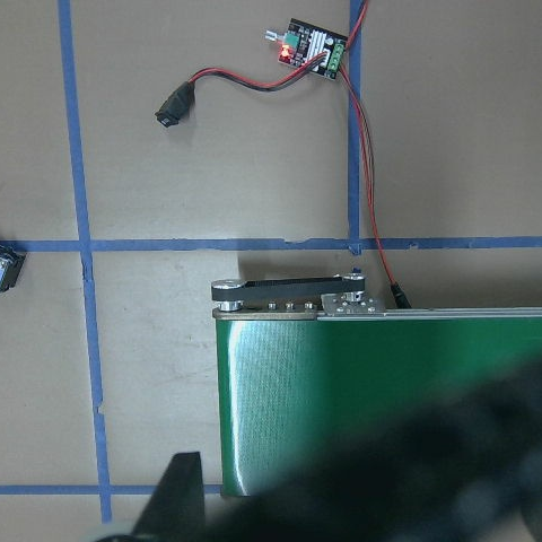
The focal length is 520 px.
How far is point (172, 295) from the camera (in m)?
0.47
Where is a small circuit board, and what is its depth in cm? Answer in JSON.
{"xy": [307, 40], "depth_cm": 42.7}
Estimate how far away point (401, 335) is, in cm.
40.5
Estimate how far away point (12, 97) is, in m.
0.44
